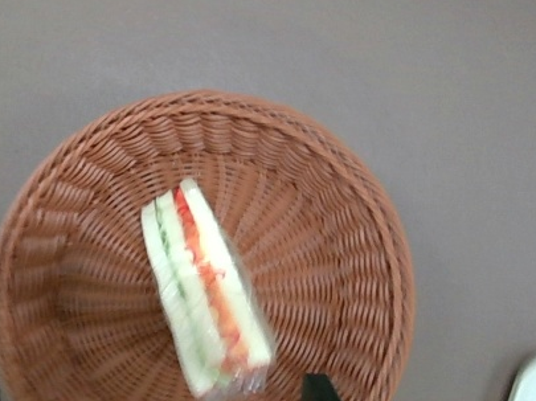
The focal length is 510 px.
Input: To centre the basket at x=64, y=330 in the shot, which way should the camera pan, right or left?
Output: left
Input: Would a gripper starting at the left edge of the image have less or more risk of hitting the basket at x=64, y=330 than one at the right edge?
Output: more
